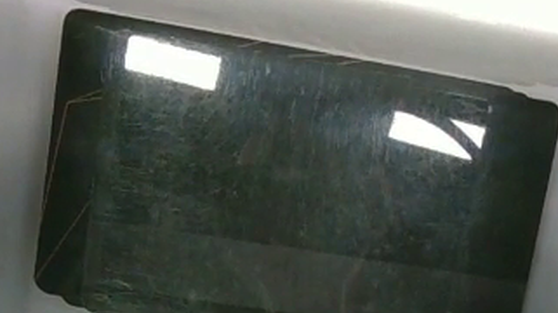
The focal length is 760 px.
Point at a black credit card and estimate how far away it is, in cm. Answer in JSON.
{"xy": [294, 193], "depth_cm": 14.5}
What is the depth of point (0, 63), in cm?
12.0
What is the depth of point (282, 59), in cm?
14.0
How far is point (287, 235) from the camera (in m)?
0.147
